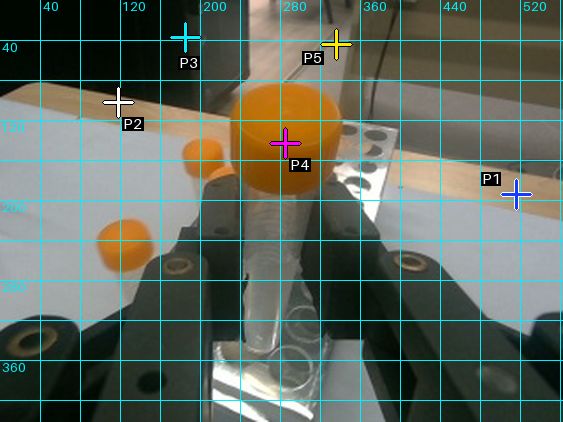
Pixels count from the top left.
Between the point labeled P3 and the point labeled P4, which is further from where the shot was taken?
point labeled P3

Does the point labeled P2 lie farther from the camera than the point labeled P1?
yes

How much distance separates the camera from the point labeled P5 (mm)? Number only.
2811

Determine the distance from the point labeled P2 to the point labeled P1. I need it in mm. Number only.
525

